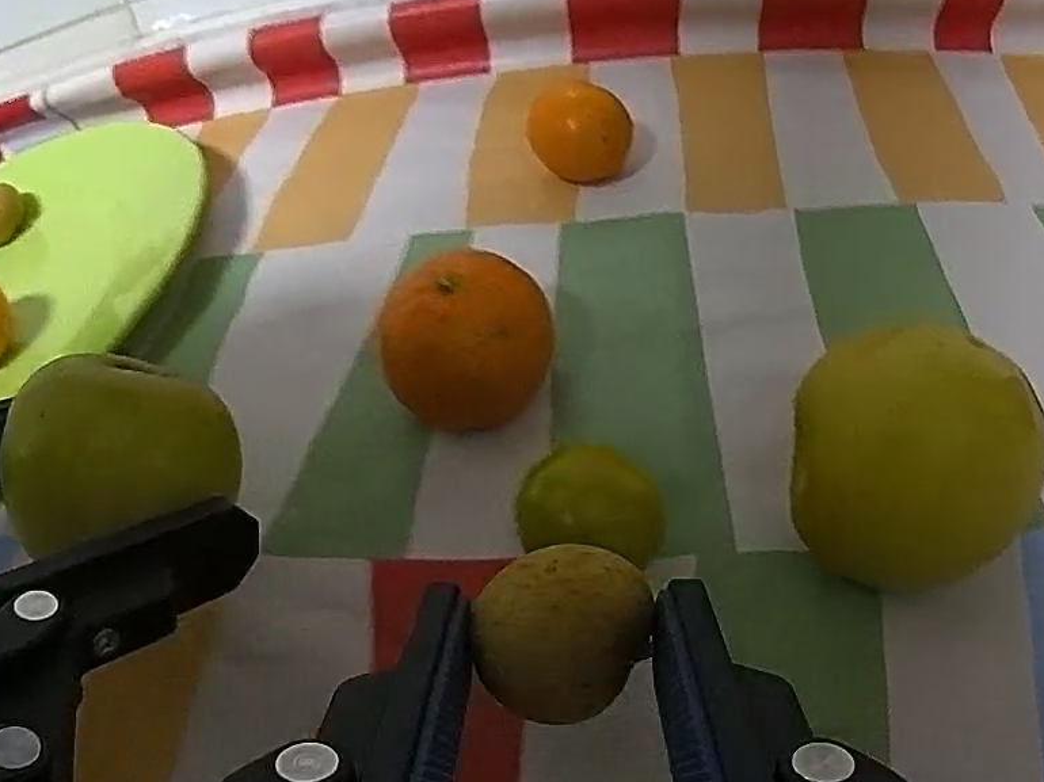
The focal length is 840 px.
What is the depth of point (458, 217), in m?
0.259
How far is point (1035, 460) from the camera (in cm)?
12.8
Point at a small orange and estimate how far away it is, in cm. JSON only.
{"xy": [575, 124], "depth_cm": 24.7}
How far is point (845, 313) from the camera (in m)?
0.207
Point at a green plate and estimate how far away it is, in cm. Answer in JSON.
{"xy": [115, 191], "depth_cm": 29.5}
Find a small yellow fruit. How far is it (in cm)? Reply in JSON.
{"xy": [560, 625], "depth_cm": 11.0}
